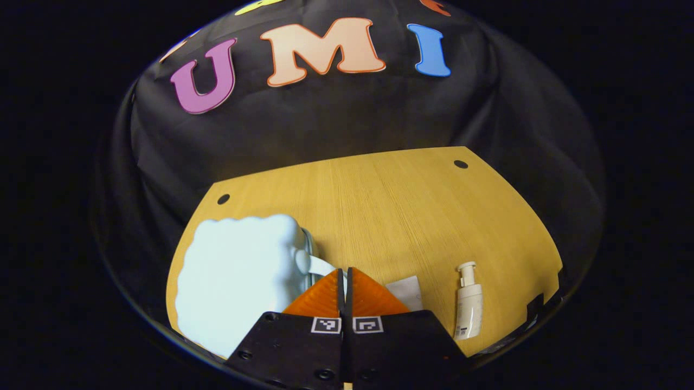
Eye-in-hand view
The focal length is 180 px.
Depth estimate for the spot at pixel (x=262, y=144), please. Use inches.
It's 22.2 in away.
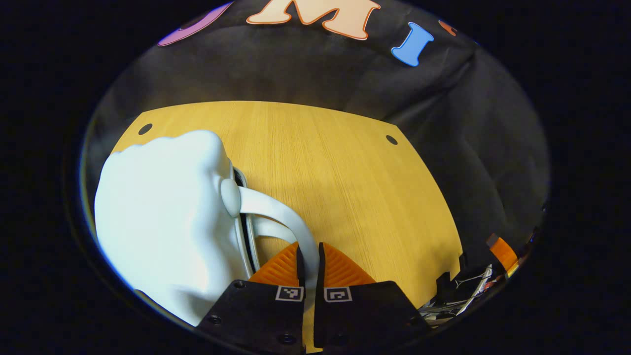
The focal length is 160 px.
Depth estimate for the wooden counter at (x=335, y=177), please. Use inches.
It's 13.6 in away.
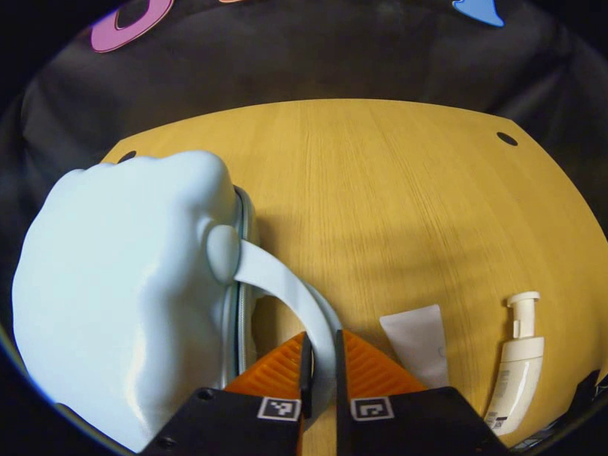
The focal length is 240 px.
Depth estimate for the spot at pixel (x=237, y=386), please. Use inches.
It's 3.0 in away.
